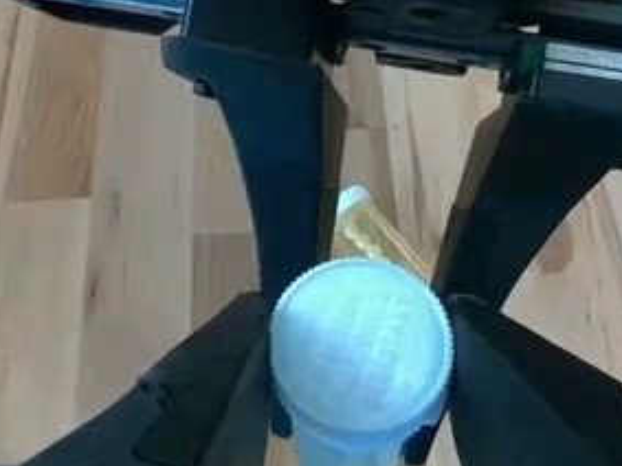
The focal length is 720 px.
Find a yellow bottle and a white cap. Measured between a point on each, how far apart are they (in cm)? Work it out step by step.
Yellow bottle: at (365, 231), depth ≈ 29.3 cm
White cap: at (359, 324), depth ≈ 9.2 cm
Offset across the image ≈ 1.9 cm
Depth offset = 29.3 − 9.2 = 20.1 cm
Distance = √(offset across the image² + depth offset²) = √(1.9² + 20.1²) = 20.2 cm
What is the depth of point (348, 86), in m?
0.33
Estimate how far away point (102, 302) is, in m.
0.28
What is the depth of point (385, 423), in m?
0.09
